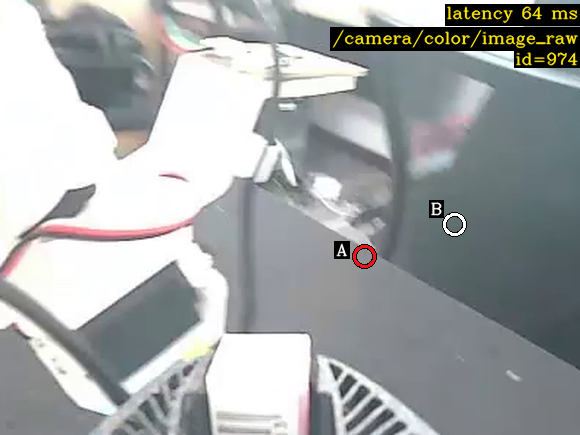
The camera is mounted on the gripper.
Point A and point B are 27 centimetres apart.
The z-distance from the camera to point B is 82 centimetres.
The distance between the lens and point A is 59 centimetres.
